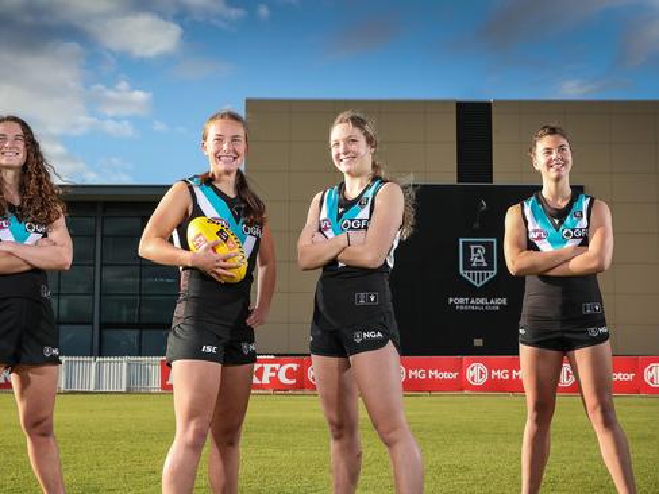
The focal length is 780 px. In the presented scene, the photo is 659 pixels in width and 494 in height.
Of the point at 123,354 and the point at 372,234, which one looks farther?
the point at 123,354

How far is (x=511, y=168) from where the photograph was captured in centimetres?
3729

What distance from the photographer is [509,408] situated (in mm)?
18677

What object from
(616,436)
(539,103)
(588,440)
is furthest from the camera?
(539,103)

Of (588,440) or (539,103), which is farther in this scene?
(539,103)

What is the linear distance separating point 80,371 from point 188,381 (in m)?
24.4

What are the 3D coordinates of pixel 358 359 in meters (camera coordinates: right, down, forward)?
(0.16, 0.62, 4.33)

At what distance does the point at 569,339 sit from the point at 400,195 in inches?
67.2

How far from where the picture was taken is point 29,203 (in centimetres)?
473

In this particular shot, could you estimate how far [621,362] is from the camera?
82.4 feet

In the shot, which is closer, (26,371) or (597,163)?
(26,371)

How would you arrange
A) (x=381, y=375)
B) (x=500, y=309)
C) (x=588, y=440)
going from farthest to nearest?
(x=500, y=309) > (x=588, y=440) > (x=381, y=375)

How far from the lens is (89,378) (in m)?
26.8

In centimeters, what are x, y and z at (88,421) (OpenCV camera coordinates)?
(-441, 320, 1408)

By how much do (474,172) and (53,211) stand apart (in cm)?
3430

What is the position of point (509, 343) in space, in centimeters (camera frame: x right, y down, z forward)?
(584, 313, 2569)

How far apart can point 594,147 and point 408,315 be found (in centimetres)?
1763

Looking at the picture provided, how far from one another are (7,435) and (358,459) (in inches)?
336

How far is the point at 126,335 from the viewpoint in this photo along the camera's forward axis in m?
42.4

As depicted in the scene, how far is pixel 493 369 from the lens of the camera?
82.4 feet

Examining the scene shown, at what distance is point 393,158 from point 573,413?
2193cm

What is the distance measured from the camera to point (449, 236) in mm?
25368

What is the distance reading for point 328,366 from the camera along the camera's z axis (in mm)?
4487
